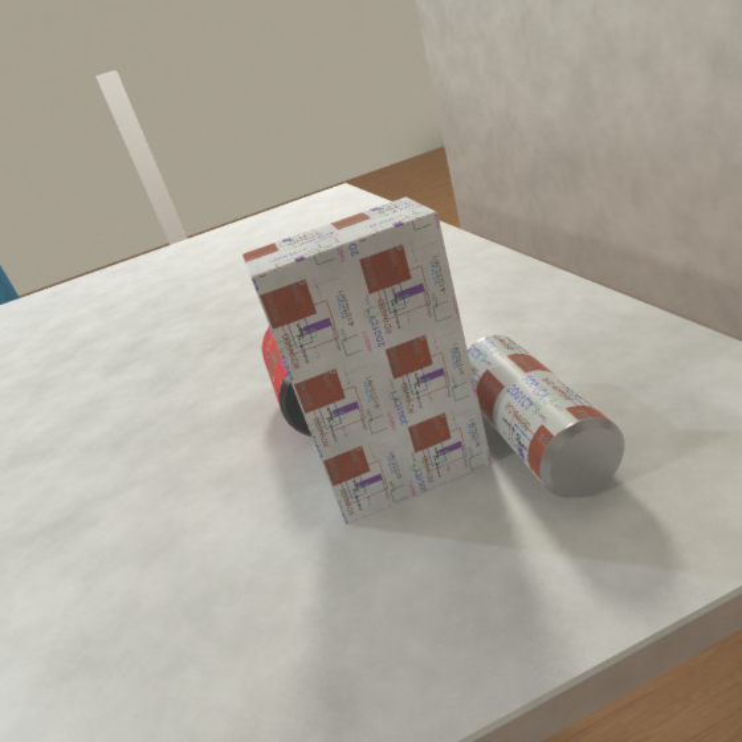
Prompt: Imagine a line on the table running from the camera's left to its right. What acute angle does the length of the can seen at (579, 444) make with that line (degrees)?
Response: 75

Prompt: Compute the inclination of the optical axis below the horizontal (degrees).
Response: 28

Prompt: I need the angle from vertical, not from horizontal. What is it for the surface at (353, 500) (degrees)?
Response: 0

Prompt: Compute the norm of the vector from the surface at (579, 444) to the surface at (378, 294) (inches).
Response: 5.4

